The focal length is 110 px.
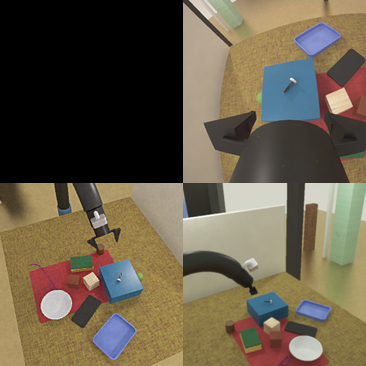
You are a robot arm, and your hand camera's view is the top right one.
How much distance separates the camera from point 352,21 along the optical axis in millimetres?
350

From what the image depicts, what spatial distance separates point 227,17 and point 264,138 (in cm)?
255.1

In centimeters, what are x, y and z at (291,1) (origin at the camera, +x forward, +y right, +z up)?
(170.9, 27.6, 183.5)

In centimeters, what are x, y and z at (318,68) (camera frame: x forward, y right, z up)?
(35.4, 15.2, 8.1)

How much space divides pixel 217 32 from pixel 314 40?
1068mm

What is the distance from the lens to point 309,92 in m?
0.265

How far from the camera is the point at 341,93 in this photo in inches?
9.77

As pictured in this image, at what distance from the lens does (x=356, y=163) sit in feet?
0.696

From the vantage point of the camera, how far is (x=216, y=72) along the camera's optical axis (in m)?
0.522

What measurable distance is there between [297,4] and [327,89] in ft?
6.840

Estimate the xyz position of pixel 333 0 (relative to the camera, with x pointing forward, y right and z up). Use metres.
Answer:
(1.324, 1.012, 1.688)

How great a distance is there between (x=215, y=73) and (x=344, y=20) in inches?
27.09

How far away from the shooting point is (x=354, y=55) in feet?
0.989

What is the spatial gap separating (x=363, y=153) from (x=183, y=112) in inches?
23.63

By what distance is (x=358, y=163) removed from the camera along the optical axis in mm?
210

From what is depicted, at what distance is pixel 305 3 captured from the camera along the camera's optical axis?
5.016 feet

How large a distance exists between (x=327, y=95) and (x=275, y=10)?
2182 mm

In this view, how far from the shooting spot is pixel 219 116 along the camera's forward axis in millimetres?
471
